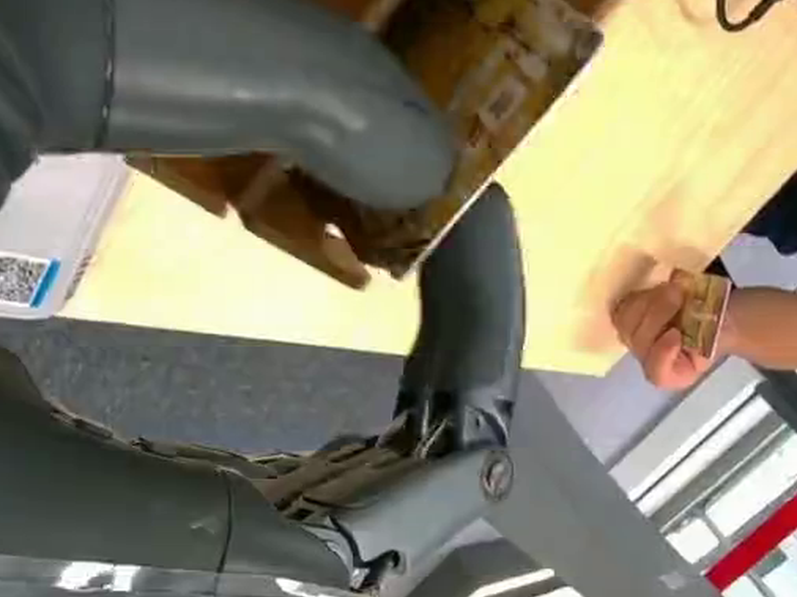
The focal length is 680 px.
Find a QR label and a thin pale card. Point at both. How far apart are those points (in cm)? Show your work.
QR label: pixel (7, 276), depth ≈ 22.4 cm
Thin pale card: pixel (708, 287), depth ≈ 48.5 cm
Gap in the image plane ≈ 33.4 cm
Depth gap = 48.5 - 22.4 = 26.1 cm
Total distance = √(gap in the image plane² + depth gap²) = √(33.4² + 26.1²) = 42.4 cm
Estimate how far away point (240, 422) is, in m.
1.711
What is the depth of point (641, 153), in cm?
41.2
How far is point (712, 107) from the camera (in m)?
0.414
